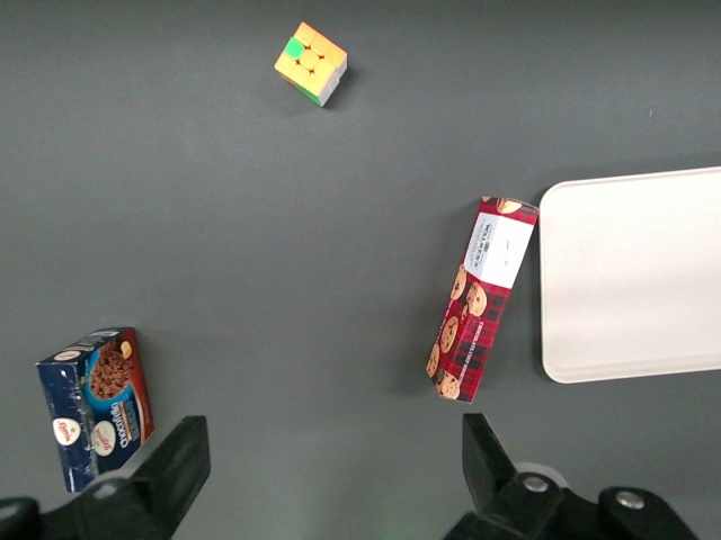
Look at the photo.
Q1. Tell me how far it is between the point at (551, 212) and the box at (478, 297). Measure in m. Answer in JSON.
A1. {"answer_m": 0.164}

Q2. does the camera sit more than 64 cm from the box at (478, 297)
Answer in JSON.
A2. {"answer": false}

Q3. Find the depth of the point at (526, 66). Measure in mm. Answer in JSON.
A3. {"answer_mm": 514}

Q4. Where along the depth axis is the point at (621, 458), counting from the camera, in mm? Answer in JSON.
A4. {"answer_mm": 609}

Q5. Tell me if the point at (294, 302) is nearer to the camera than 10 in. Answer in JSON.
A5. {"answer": false}

